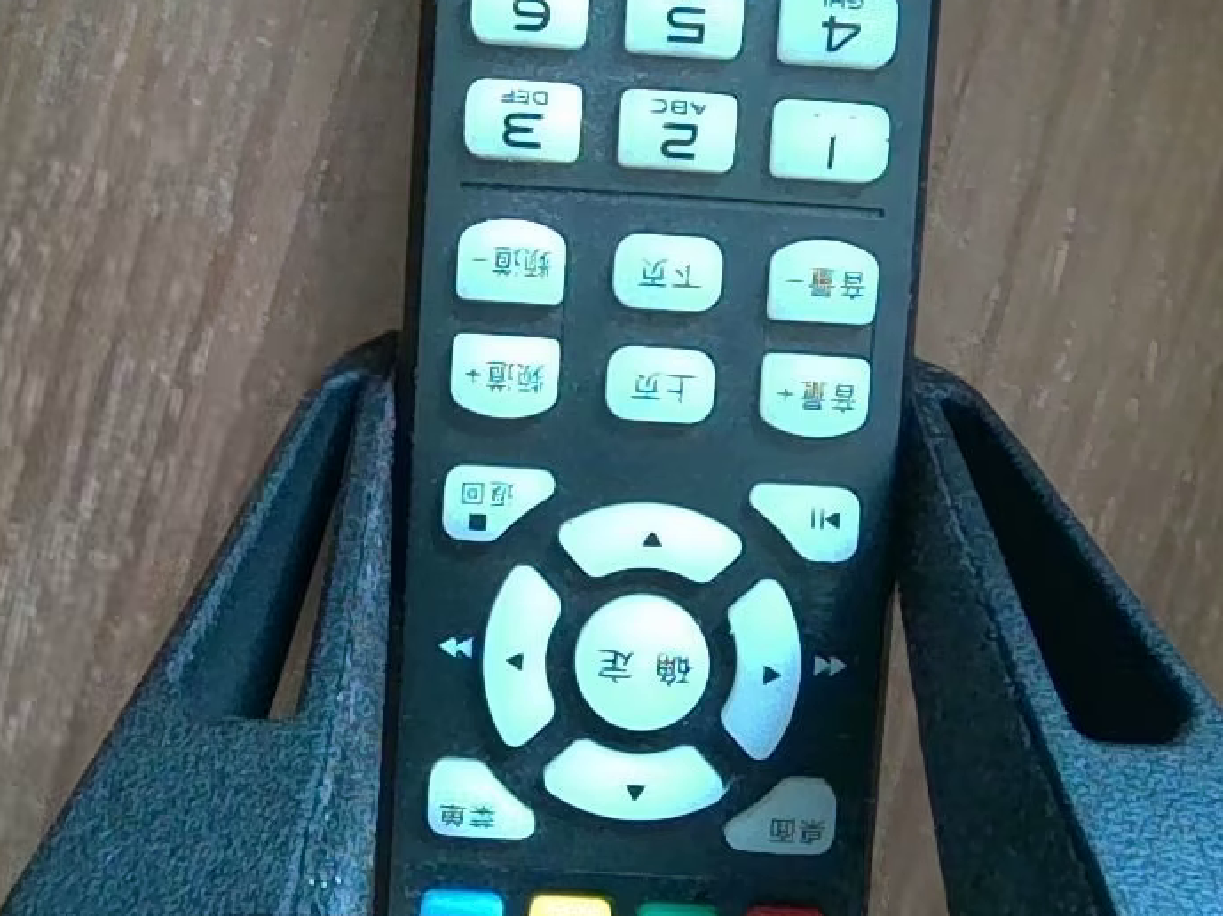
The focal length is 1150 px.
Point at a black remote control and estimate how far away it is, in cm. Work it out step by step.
Pixel: (662, 295)
Edge pixels: (406, 374), (898, 406)
Span in pixels = sqrt((898 - 406)^2 + (406 - 374)^2) = 493 px
Real span: about 4.0 cm
Depth = focal length * real span / span in pixels = 1150 * 4.0 / 493 = 9.3 cm
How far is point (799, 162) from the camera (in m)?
0.09
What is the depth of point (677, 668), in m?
0.09
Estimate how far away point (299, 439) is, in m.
0.09
